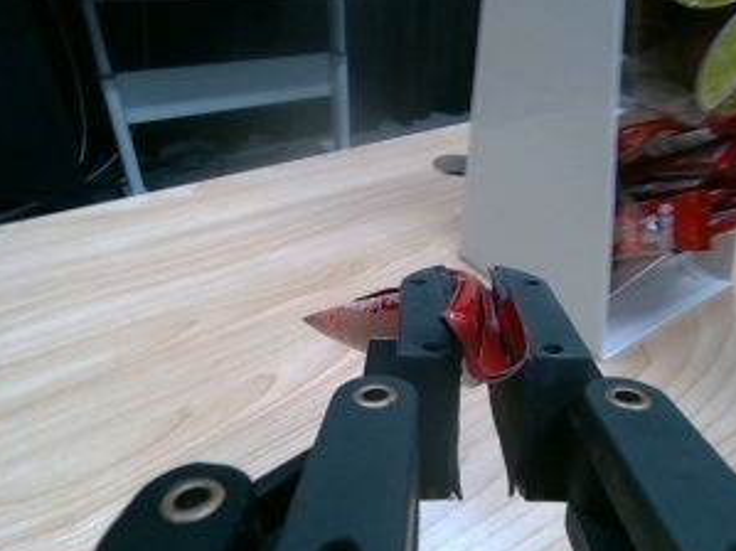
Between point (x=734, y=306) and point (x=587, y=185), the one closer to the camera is point (x=587, y=185).
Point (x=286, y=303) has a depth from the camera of 0.325 m.
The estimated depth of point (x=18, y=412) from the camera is 0.259 m.
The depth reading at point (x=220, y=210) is 0.419 m.
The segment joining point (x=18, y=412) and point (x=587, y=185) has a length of 0.287 m.
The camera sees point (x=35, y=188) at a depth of 1.469 m.
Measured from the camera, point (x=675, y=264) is 0.348 m away.
